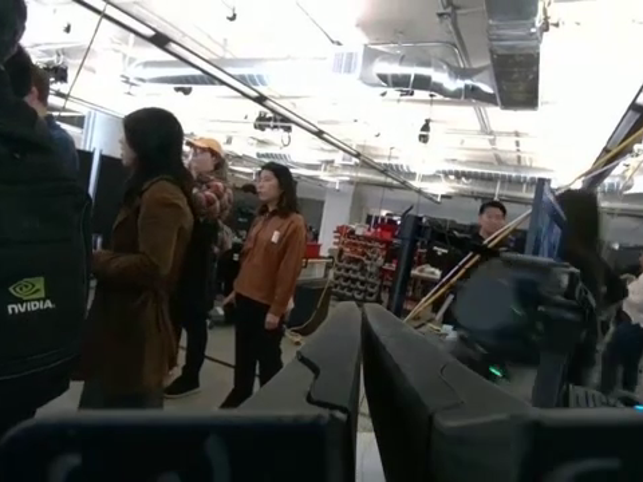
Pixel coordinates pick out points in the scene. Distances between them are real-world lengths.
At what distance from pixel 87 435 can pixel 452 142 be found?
16.633ft

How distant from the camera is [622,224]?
175.80 inches

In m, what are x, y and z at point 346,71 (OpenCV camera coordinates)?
(0.210, -1.432, 3.671)

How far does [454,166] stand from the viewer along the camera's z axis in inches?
188.57

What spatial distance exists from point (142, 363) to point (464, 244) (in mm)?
989

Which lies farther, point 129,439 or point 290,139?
point 290,139

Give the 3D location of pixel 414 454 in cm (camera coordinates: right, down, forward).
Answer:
(1.4, 3.2, 6.4)

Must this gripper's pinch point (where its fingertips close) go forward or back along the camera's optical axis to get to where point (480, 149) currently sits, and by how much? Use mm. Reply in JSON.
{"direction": "forward", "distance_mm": 4618}

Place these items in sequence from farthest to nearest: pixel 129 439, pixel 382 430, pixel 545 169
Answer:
1. pixel 545 169
2. pixel 382 430
3. pixel 129 439

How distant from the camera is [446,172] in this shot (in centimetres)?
481.4

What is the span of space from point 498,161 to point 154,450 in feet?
16.887

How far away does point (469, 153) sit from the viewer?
474.8 centimetres

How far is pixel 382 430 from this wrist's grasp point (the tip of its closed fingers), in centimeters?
3.2

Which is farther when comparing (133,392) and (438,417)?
(133,392)

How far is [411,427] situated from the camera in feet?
0.213

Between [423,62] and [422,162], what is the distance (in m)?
1.472

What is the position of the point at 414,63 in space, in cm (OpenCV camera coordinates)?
(76.1, -144.9, 354.2)

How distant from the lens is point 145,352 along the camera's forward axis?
118.1 centimetres

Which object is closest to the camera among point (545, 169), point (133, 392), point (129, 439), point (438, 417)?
point (129, 439)

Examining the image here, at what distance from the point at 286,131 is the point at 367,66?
1.675 m

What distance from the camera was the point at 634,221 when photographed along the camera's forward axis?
14.548 ft

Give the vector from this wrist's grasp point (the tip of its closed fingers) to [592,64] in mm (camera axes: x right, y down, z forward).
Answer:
(1969, -1305, 3033)

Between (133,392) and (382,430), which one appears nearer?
(382,430)

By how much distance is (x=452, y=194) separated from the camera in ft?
15.941

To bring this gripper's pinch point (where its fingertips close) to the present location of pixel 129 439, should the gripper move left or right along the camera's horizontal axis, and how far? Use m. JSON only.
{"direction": "left", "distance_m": 0.026}

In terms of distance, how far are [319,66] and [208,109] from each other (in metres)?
1.882

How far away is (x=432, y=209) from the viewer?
4907 mm
